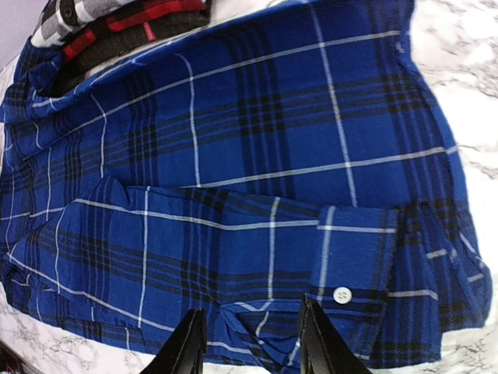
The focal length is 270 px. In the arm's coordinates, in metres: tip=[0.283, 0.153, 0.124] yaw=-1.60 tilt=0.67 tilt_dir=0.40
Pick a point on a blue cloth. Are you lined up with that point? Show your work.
Blue cloth: at (263, 160)
Going straight down, the gripper lands at: (287, 273)
Offset right in the image ≈ -0.019 m
Offset up in the image ≈ 0.088 m
Image right, in the arm's axes = (cos(yaw), sin(yaw)) = (cos(-1.60), sin(-1.60)) = (-0.029, -1.000)
Image up, in the arm's axes = (-sin(yaw), cos(yaw)) = (1.000, -0.029)
Move = offset right × image right + offset up × image up = -0.019 × (-0.029, -1.000) + 0.088 × (1.000, -0.029) = (0.089, 0.016) m
Target = tip + move = (0.283, 0.153) + (0.089, 0.016) = (0.372, 0.169) m
Length of the move = √(0.089² + 0.016²) = 0.090 m
Lined up (within 0.02 m)? 0.090 ≥ 0.02, so no
